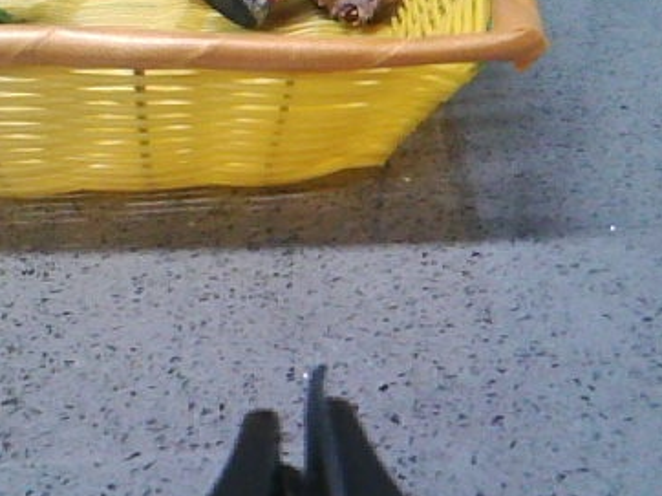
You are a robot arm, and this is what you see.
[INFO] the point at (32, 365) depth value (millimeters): 236
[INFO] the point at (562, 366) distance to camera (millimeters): 231
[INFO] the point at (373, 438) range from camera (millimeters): 211
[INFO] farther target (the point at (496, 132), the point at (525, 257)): point at (496, 132)
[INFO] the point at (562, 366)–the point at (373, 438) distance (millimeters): 54
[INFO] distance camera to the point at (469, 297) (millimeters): 256
